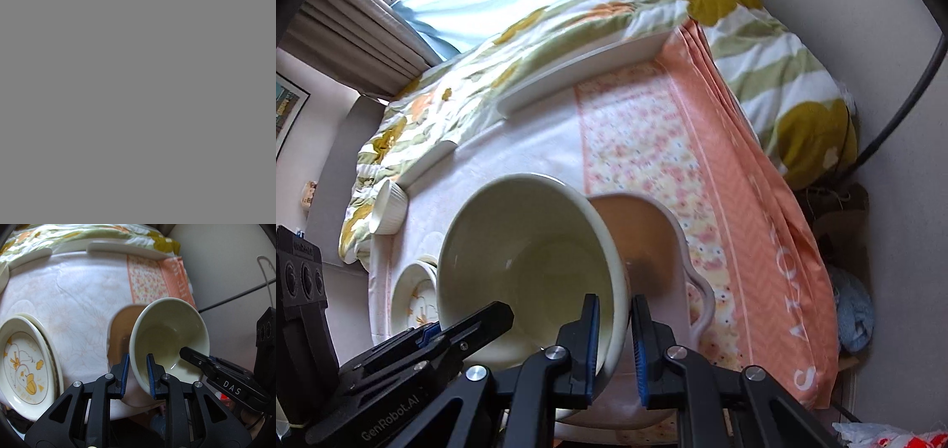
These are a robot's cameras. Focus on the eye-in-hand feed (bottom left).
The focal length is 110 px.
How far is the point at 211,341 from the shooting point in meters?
0.614

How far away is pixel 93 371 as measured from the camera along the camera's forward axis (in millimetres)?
144

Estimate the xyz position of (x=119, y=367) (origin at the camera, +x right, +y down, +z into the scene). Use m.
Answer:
(-0.017, 0.034, 0.091)

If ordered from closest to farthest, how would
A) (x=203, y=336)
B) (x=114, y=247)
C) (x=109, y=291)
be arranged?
(x=203, y=336) < (x=109, y=291) < (x=114, y=247)

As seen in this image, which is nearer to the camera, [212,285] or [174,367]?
[174,367]

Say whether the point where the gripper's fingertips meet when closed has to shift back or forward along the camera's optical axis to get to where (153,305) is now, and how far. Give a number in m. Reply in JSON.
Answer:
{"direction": "back", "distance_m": 0.021}

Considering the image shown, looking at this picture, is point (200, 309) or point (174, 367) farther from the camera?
point (200, 309)

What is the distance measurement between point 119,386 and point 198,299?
2.695ft

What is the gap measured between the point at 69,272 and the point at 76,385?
22.2cm

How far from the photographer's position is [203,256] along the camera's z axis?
0.554 meters

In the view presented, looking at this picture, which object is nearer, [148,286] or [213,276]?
[148,286]

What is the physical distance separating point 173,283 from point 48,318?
311 mm

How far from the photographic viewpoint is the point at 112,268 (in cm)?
21.1

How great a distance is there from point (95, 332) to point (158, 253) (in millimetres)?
278

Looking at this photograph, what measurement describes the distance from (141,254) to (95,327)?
0.791 feet

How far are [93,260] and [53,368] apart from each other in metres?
0.237

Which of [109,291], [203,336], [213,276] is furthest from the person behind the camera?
[213,276]

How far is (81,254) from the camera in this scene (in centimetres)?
18.8

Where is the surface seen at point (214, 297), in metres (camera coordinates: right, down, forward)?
(0.515, -0.218, 0.558)

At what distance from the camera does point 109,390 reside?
6.4cm

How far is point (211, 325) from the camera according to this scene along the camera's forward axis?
1.997ft

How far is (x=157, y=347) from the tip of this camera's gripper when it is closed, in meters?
0.037

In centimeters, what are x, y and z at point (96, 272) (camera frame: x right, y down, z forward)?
(-9.0, -12.3, 19.4)

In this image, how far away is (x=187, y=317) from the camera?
0.445 feet

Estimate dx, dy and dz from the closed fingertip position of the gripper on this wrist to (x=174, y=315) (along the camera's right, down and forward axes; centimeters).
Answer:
(4.9, -5.4, 0.4)

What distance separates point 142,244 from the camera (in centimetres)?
51.8

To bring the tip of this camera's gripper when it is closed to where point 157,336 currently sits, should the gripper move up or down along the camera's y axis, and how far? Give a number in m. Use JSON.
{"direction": "up", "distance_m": 0.025}
